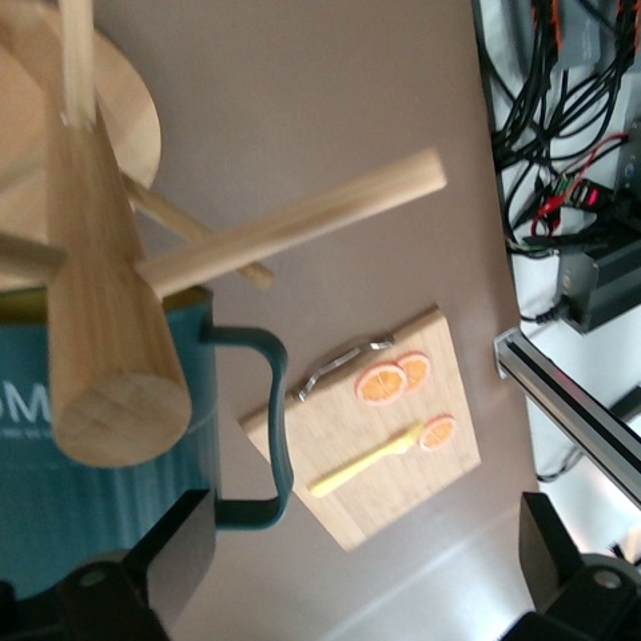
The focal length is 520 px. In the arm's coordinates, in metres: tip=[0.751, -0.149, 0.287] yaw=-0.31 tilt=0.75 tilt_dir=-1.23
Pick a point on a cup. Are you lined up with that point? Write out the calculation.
Cup: pixel (102, 505)
Where the gripper would land if lowered straight down: (180, 198)
Gap right in the image ≈ -0.071 m
Gap up in the image ≈ 0.011 m (as if seen from straight overhead; perspective puts the point's pixel below the landing spot)
Image right, in the arm's axes = (cos(yaw), sin(yaw)) = (cos(-0.31), sin(-0.31)) = (0.952, -0.305)
Image up, in the arm's axes = (-sin(yaw), cos(yaw)) = (0.305, 0.952)
Move = gap right · image right + gap up · image up = -0.071 · (0.952, -0.305) + 0.011 · (0.305, 0.952) = (-0.064, 0.032) m
Target = tip + move = (0.751, -0.149) + (-0.064, 0.032) = (0.687, -0.117) m
Length of the move = √((-0.064)² + 0.032²) = 0.072 m
Lined up (within 0.02 m)? 0.072 ≥ 0.02, so no
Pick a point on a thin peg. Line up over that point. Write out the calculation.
Thin peg: pixel (295, 221)
Where the gripper would land if lowered straight down: (180, 198)
Gap right in the image ≈ -0.001 m
Gap up in the image ≈ 0.094 m (as if seen from straight overhead; perspective puts the point's pixel below the landing spot)
Image right, in the arm's axes = (cos(yaw), sin(yaw)) = (cos(-0.31), sin(-0.31)) = (0.952, -0.305)
Image up, in the arm's axes = (-sin(yaw), cos(yaw)) = (0.305, 0.952)
Move = gap right · image right + gap up · image up = -0.001 · (0.952, -0.305) + 0.094 · (0.305, 0.952) = (0.028, 0.090) m
Target = tip + move = (0.751, -0.149) + (0.028, 0.090) = (0.779, -0.059) m
Length of the move = √(0.028² + 0.090²) = 0.094 m
Lined up already (within 0.02 m)? 0.094 ≥ 0.02, so no
